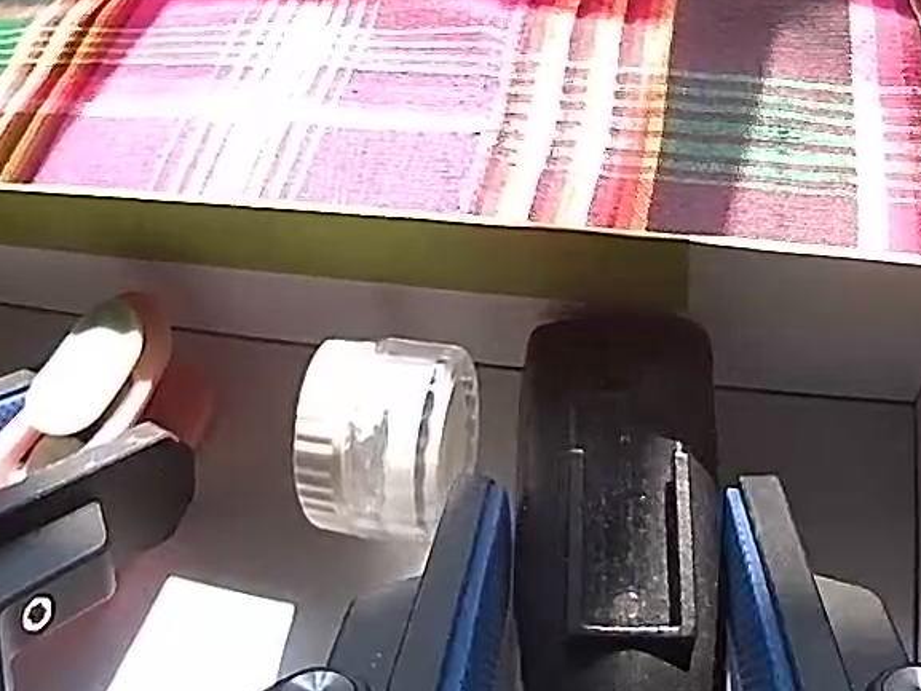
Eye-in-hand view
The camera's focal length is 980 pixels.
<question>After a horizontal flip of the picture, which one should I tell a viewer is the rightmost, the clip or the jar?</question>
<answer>the clip</answer>
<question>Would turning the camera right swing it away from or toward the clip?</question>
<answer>away from</answer>
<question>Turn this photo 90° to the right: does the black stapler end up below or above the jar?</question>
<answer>below</answer>
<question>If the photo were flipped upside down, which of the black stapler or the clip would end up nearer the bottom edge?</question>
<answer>the clip</answer>
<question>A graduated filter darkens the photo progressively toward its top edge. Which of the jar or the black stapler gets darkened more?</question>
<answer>the jar</answer>
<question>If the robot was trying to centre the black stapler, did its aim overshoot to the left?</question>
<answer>yes</answer>
